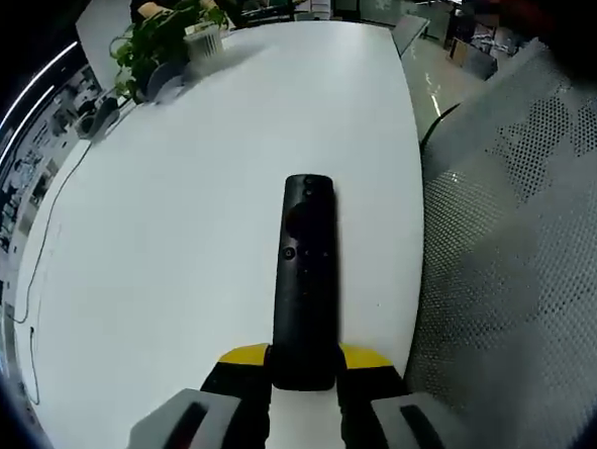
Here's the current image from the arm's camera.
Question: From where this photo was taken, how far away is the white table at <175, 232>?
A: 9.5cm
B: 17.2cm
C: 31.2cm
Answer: B

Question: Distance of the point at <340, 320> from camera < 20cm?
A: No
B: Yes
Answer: B

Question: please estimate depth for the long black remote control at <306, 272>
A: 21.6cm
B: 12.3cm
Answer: B

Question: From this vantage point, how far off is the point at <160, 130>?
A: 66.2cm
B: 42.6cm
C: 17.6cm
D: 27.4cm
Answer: D

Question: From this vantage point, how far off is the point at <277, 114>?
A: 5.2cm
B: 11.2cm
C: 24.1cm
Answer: C

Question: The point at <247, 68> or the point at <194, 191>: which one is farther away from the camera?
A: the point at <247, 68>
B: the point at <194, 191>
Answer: A

